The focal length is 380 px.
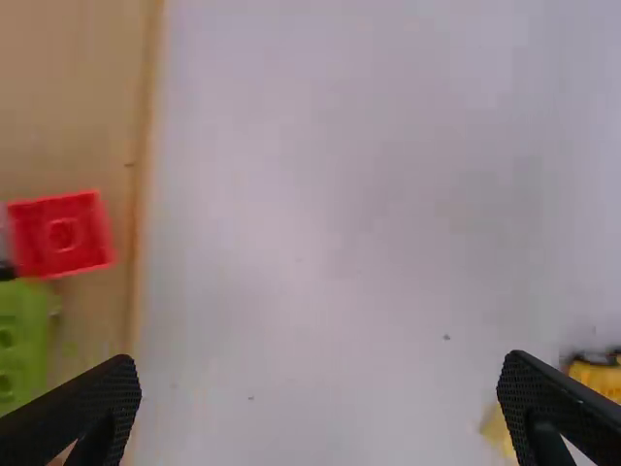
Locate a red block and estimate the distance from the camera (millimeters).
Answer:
(61, 235), 149 millimeters

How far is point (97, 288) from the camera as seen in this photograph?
0.171 metres

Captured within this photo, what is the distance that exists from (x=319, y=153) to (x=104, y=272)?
4.92 inches

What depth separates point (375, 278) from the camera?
0.747ft

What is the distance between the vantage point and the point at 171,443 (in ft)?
0.612

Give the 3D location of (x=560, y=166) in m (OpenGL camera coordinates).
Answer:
(0.184, 0.053, -0.285)

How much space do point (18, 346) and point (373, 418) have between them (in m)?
0.182

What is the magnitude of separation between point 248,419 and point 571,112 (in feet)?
1.038

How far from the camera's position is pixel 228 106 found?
0.198 metres

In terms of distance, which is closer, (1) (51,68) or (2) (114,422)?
(2) (114,422)

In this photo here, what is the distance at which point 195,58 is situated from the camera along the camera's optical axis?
0.630 ft

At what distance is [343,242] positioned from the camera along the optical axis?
22.0 cm

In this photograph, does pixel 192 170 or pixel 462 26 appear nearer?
pixel 192 170

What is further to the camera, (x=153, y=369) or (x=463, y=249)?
(x=463, y=249)

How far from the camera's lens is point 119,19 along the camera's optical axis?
0.174 m

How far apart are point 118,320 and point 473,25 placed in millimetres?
283

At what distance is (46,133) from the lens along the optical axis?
0.165m

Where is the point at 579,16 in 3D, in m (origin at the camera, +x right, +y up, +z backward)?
(0.205, 0.172, -0.295)
